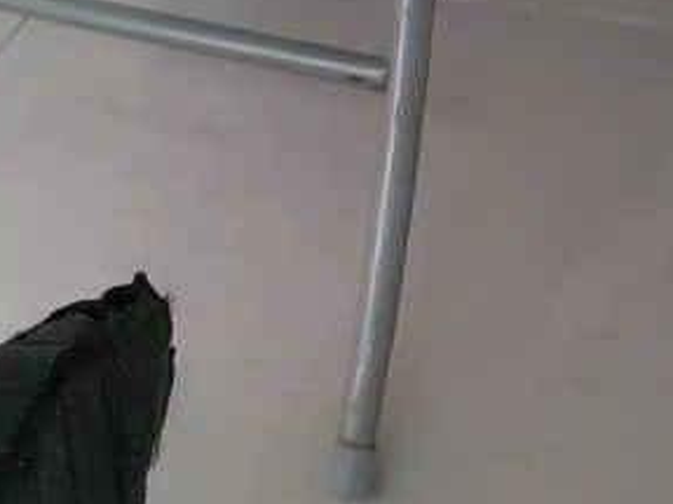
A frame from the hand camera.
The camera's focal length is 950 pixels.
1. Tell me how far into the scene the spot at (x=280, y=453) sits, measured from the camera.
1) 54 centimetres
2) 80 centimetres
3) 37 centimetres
1
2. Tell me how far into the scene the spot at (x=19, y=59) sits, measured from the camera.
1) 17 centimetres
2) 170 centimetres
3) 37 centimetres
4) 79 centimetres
4
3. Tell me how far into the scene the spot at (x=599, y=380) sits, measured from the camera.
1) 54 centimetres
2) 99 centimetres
1
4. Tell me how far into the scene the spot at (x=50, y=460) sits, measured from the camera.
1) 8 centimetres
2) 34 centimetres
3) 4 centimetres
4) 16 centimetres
1
